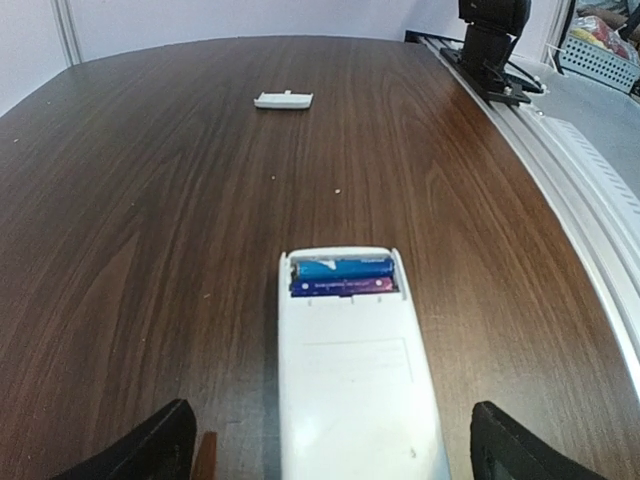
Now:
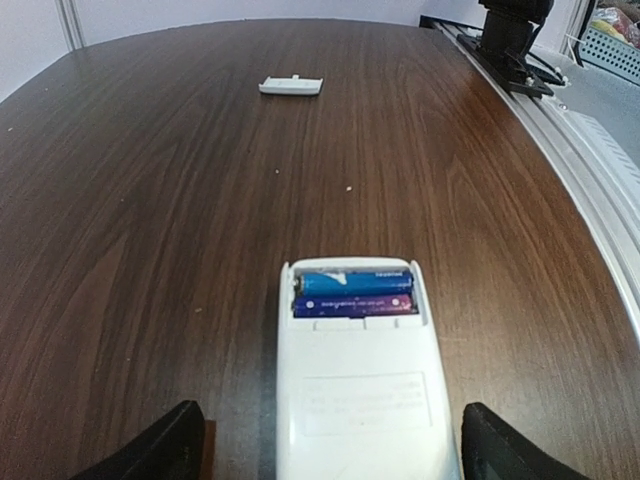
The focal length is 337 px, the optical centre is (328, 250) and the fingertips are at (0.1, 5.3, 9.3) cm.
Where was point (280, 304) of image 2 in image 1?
[279, 286]
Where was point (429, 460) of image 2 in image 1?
[412, 410]
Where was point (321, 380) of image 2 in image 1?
[316, 346]
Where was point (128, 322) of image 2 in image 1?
[143, 307]
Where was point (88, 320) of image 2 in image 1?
[105, 307]
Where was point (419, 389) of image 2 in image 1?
[401, 352]
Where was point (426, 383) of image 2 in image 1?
[407, 347]
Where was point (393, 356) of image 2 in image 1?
[377, 325]
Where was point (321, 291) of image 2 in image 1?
[314, 276]
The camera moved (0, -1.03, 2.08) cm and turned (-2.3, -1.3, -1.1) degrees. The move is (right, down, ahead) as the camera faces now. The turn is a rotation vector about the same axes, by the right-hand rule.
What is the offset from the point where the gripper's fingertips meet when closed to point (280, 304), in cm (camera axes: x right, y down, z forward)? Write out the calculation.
Match in image 1: (279, 286)
Lens distortion: small
Corrected for the turn = (279, 286) rotated by (2.3, 1.3, 1.1) degrees = (286, 271)
Parallax in y = 271 - 304 = -33 px
Pixels from centre = 271 - 250 = 21 px
Depth = (focal length * move down - pixels from centre * move ahead) / parallax = (337 * (-1.03) - 21 * 2.08) / (-33) = (-347.11 - 43.68) / (-33) = -390.79 / (-33) = 11.8 cm
Right of the camera = (x - centre x) * depth / focal length = (280 - 328) * 11.8 / 337 = -1.7 cm
Down from the camera = (y - centre y) * depth / focal length = (304 - 250) * 11.8 / 337 = 1.9 cm
From the fingertips = (right, down, depth) - fingertips = (-1.7, 1.9, 11.8) - (0.1, 5.3, 9.3) = (-1.8, -3.4, 2.5) cm
Is that point where the fingertips would close? no
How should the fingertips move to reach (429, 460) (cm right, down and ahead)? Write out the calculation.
Match in image 1: (412, 410)
Lens distortion: too large to triangulate
Depth ~ 8.0 cm
Right of the camera ~ 2.9 cm
Down from the camera ~ 6.0 cm
From the fingertips = (right, down, depth) - fingertips = (2.9, 6.0, 8.0) - (0.1, 5.3, 9.3) = (2.8, 0.7, -1.3) cm
Is that point where the fingertips would close? maybe
